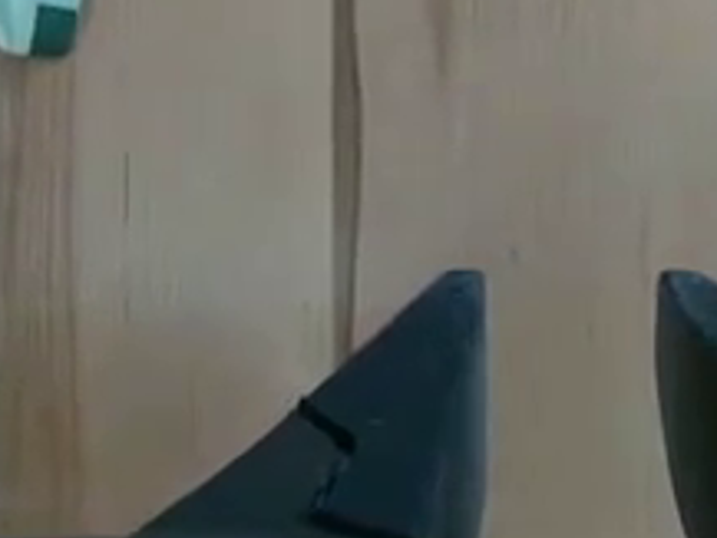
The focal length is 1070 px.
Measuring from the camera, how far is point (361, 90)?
0.138 meters

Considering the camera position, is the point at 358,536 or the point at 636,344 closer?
the point at 358,536

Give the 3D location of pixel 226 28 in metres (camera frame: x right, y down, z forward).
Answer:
(-0.017, -0.031, 0.140)

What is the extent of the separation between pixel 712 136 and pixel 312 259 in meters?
0.053

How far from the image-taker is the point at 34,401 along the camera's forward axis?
0.466 feet

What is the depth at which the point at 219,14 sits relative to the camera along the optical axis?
0.140 m

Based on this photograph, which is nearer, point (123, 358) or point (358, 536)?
point (358, 536)

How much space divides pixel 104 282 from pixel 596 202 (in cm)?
6.3

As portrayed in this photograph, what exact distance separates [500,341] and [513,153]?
0.078 feet

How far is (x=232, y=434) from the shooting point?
0.458 feet

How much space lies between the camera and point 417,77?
0.451 feet

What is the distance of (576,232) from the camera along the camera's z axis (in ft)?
0.444

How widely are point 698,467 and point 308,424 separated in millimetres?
38

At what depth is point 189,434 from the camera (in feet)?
0.460

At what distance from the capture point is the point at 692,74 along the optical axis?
0.134 m

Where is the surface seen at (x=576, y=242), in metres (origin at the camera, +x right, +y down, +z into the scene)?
(0.028, -0.003, 0.135)

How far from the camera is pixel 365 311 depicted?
0.138 meters

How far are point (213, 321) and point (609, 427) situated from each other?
0.051 metres

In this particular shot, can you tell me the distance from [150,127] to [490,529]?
2.61 inches

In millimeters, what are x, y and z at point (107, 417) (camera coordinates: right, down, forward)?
(-30, 18, 141)

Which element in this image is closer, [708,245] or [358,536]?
[358,536]
